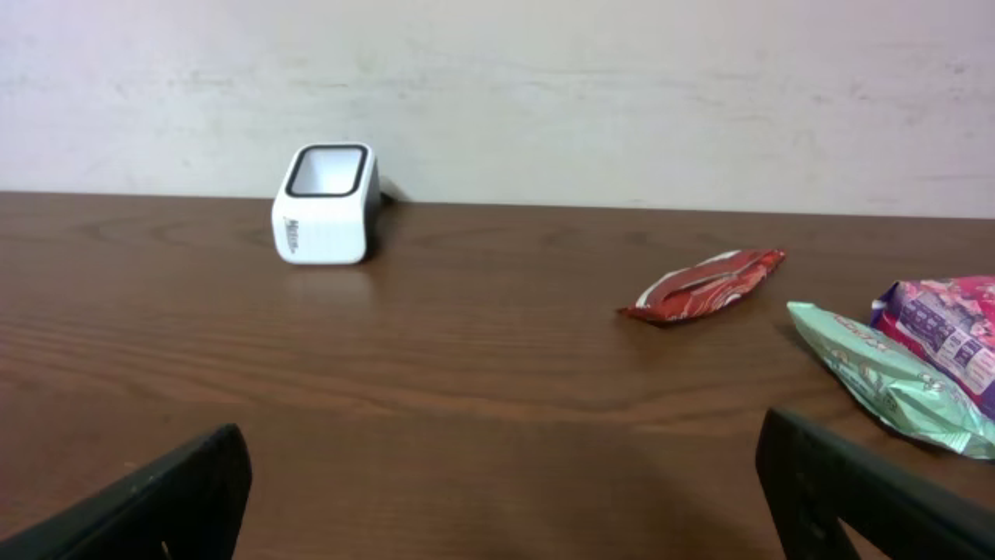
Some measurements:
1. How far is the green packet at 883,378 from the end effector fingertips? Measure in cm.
30.1 cm
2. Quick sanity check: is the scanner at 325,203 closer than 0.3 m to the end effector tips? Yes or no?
no
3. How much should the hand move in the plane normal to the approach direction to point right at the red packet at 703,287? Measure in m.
right by 0.168 m / down by 0.104 m
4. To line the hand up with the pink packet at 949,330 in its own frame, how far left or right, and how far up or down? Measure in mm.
right by 300 mm / down by 97 mm
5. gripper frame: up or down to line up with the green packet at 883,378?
down
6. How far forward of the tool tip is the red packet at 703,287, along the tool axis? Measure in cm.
29.6 cm
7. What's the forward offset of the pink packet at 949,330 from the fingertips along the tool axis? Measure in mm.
216 mm
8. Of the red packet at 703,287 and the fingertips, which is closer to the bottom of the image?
the fingertips
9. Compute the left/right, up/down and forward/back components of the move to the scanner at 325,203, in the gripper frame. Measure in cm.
left by 15.8 cm / down by 6.0 cm / forward by 38.1 cm
